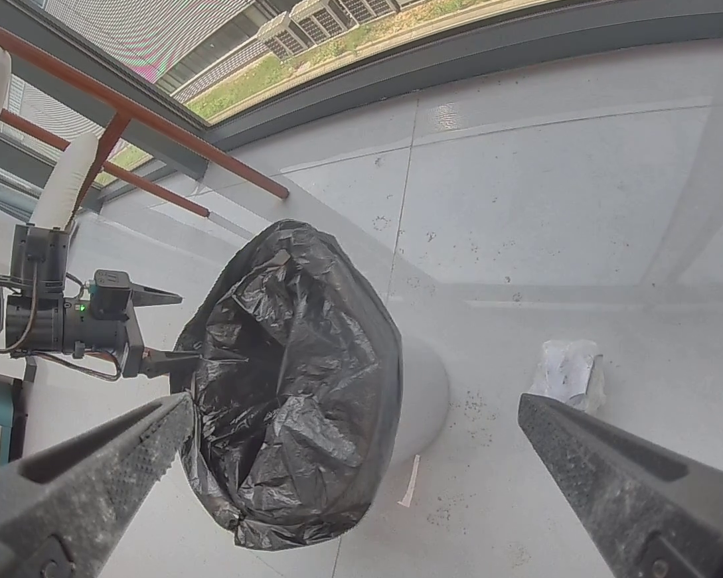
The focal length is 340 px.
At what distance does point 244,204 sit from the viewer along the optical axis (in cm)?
83.5

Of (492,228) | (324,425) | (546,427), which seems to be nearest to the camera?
(546,427)

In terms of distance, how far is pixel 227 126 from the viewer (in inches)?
35.75

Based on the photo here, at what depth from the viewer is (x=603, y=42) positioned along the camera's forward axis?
378 mm

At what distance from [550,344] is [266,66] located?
80.8 centimetres

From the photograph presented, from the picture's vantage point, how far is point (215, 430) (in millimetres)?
336

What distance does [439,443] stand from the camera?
1.433ft

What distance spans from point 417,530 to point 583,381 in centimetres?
30.2

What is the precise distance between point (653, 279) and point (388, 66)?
0.583 m

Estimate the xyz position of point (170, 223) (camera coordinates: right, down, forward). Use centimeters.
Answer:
(-66.2, -21.1, 107.4)

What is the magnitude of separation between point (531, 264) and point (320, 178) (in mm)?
460

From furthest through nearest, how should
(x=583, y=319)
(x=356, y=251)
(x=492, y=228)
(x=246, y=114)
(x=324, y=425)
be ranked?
(x=246, y=114)
(x=356, y=251)
(x=492, y=228)
(x=583, y=319)
(x=324, y=425)

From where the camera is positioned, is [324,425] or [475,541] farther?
[475,541]

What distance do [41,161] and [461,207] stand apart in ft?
8.135

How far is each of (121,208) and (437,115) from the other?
1.685m

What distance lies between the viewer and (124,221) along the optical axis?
4.623 ft

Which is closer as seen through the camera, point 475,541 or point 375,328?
point 375,328

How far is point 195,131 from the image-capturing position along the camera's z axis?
38.63 inches

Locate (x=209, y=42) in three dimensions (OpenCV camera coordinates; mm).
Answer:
(-376, -587, 658)

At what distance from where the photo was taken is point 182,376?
359 mm

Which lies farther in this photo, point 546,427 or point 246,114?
point 246,114

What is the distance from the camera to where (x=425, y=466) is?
44.0 cm

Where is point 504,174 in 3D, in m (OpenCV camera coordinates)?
(0.215, -0.165, 0.470)
